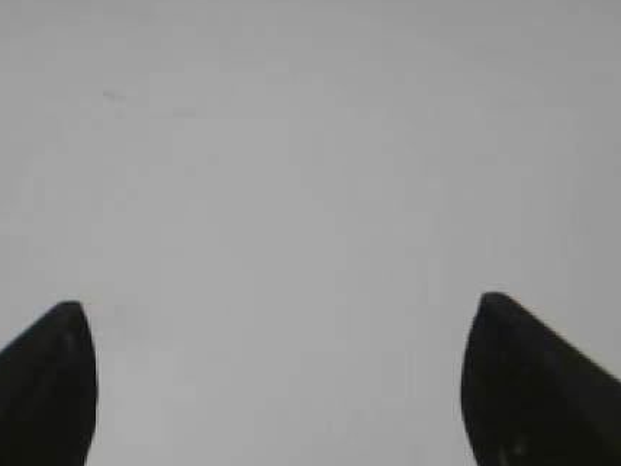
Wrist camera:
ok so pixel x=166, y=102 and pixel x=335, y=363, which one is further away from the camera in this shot Pixel x=166, y=102
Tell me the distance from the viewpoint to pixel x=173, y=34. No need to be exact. Roughly 48 centimeters
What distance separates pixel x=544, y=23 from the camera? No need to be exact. Roughly 50 centimeters
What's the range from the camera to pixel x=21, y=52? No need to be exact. Roughly 46 centimeters
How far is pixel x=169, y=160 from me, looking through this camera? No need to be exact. Roughly 41 centimeters
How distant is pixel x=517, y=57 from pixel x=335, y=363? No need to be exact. Roughly 26 centimeters
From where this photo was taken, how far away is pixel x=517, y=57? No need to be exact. Roughly 48 centimeters
